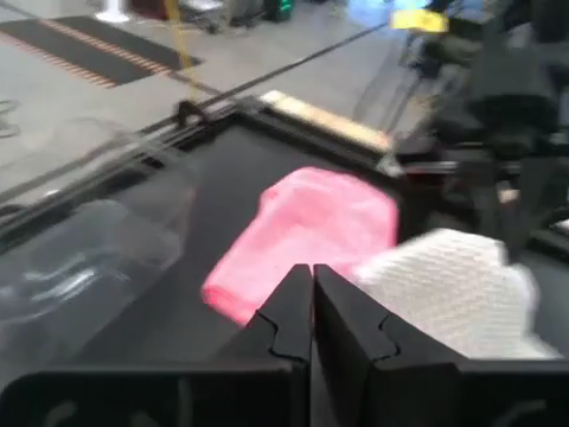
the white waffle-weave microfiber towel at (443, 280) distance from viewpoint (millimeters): 236
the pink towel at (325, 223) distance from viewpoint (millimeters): 506
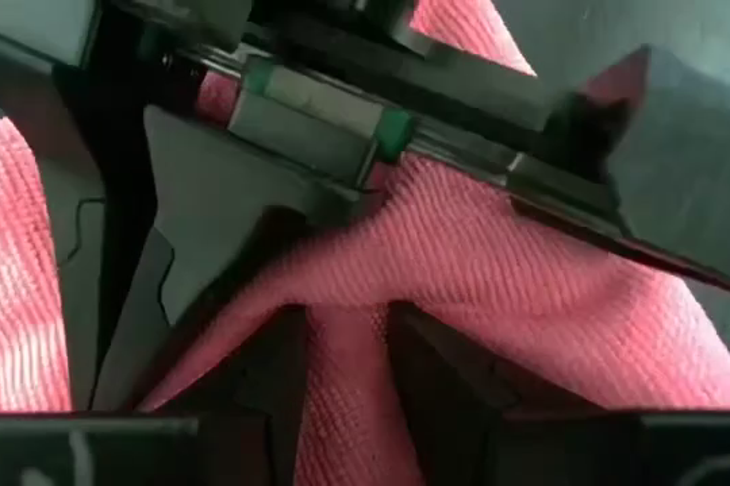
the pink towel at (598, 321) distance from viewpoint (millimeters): 99
